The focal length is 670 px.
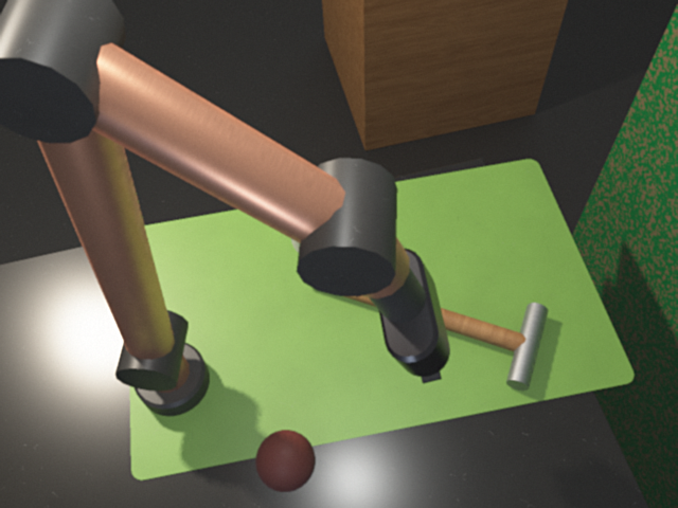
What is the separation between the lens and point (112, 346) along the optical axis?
0.862 metres

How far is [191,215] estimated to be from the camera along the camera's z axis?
1950 mm

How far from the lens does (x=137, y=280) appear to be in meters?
0.572

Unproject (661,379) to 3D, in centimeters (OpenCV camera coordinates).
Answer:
(53.2, 20.7, 110.0)

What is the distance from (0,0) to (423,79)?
5.653 feet

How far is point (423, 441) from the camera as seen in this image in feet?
2.559

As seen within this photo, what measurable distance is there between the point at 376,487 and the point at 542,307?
0.992 feet

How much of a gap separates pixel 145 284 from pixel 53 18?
0.273 meters

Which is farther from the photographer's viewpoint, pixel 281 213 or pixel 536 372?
pixel 536 372

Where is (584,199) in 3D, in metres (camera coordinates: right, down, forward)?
(0.707, -0.157, 1.924)

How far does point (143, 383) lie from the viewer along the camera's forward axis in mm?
736

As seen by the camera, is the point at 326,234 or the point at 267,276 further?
the point at 267,276

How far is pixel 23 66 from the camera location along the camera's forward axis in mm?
346

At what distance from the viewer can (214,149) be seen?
403 millimetres

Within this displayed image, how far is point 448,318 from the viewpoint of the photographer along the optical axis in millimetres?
836

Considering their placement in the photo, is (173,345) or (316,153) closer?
(173,345)

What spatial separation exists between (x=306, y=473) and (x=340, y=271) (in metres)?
0.356
